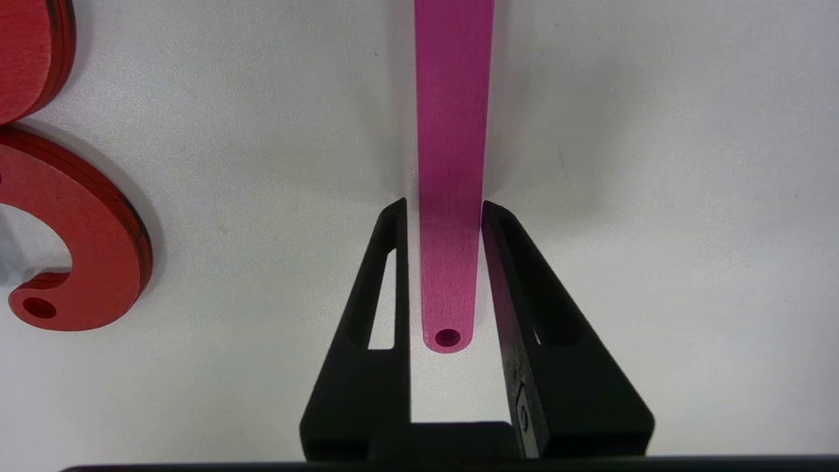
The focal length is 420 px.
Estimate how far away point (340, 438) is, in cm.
6.4
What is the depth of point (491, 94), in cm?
11.1
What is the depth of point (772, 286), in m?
0.149
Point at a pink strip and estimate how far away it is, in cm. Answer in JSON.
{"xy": [453, 23], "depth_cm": 9.2}
